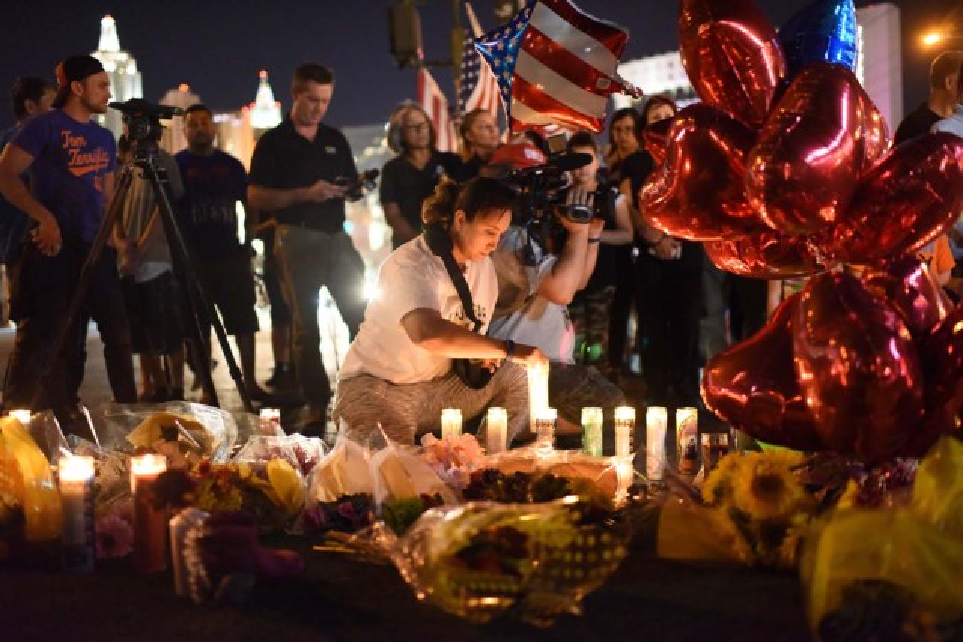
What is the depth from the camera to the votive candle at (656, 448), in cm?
432.8
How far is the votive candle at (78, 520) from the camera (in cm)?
321.7
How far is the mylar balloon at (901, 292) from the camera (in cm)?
327.7
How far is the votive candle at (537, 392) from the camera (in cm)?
429.7
